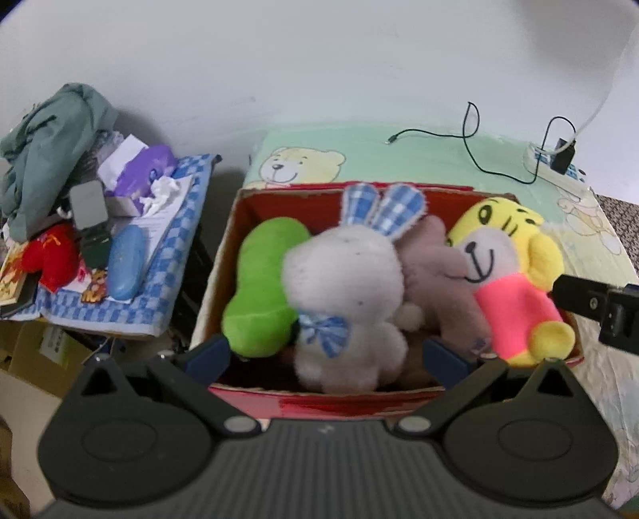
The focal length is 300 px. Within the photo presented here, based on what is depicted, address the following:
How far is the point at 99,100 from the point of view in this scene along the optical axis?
37.9cm

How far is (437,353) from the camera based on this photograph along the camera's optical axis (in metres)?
0.119

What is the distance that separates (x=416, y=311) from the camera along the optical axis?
0.737 ft

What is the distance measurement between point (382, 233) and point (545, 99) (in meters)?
0.664

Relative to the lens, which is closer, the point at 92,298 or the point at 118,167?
the point at 92,298

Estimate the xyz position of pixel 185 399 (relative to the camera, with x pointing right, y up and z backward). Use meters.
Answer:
(-0.038, -0.035, -0.066)

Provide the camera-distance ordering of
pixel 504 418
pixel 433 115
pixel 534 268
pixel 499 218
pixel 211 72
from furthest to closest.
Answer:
1. pixel 433 115
2. pixel 211 72
3. pixel 499 218
4. pixel 534 268
5. pixel 504 418

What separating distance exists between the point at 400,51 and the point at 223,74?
0.366 m

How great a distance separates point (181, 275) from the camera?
16.70 inches

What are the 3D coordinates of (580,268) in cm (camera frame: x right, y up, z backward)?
(41.9, -0.2, -36.5)

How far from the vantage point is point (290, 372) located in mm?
229

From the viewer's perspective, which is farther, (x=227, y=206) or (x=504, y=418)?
(x=227, y=206)

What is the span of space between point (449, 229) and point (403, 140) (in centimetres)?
34.9

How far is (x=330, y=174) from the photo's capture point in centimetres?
49.5

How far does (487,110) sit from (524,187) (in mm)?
210

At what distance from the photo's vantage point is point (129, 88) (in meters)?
0.489

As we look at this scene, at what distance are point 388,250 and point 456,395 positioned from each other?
12.6 centimetres

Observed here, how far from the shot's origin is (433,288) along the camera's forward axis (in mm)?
228

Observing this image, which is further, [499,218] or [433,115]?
[433,115]

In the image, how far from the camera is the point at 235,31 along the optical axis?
42.6 cm

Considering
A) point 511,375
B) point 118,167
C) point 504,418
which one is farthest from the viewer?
point 118,167

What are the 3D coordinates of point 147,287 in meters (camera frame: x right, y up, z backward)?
(-0.268, -0.030, -0.379)

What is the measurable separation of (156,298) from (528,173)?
731 millimetres
